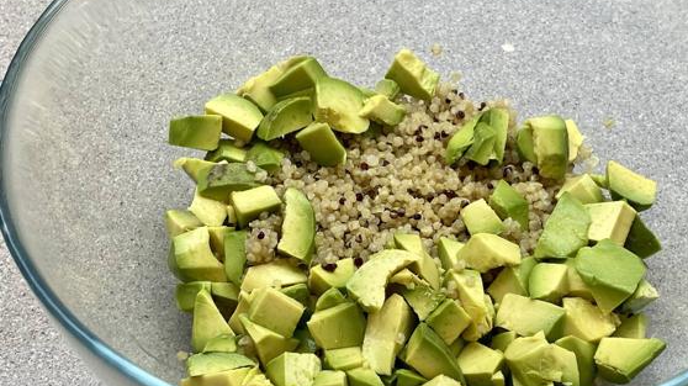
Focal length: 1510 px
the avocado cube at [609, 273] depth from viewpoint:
480 mm.
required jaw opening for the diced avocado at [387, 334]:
13 mm.
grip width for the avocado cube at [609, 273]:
20 mm.
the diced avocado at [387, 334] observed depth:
463 mm.
